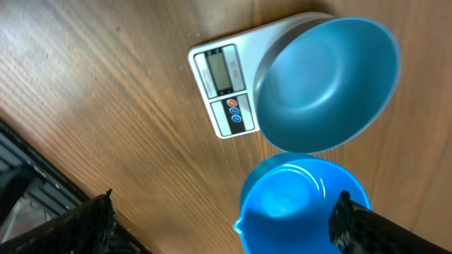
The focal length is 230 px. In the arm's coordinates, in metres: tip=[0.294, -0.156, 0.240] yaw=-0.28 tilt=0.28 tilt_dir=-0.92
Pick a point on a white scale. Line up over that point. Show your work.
White scale: at (231, 62)
Where the gripper would land: (183, 42)
Gap right in the image ≈ 0.057 m
Gap up in the image ≈ -0.021 m
Image right, in the arm's axes = (cos(yaw), sin(yaw)) = (cos(-0.28), sin(-0.28)) = (0.961, -0.276)
Image up, in the arm's axes = (-sin(yaw), cos(yaw)) = (0.276, 0.961)
Move = gap right × image right + gap up × image up = 0.057 × (0.961, -0.276) + (-0.021) × (0.276, 0.961) = (0.049, -0.036) m
Target = tip + move = (0.294, -0.156) + (0.049, -0.036) = (0.343, -0.192) m
Distance to move = √(0.049² + (-0.036)²) = 0.061 m
Already lined up (within 0.02 m)? 0.061 ≥ 0.02, so no
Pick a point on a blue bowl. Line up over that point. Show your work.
Blue bowl: at (332, 77)
Where the gripper would land: (183, 42)
Gap right in the image ≈ 0.196 m
Gap up in the image ≈ -0.044 m
Image right, in the arm's axes = (cos(yaw), sin(yaw)) = (cos(-0.28), sin(-0.28)) = (0.961, -0.276)
Image up, in the arm's axes = (-sin(yaw), cos(yaw)) = (0.276, 0.961)
Move = gap right × image right + gap up × image up = 0.196 × (0.961, -0.276) + (-0.044) × (0.276, 0.961) = (0.176, -0.096) m
Target = tip + move = (0.294, -0.156) + (0.176, -0.096) = (0.470, -0.252) m
Distance to move = √(0.176² + (-0.096)²) = 0.200 m
Already lined up (within 0.02 m)? 0.200 ≥ 0.02, so no
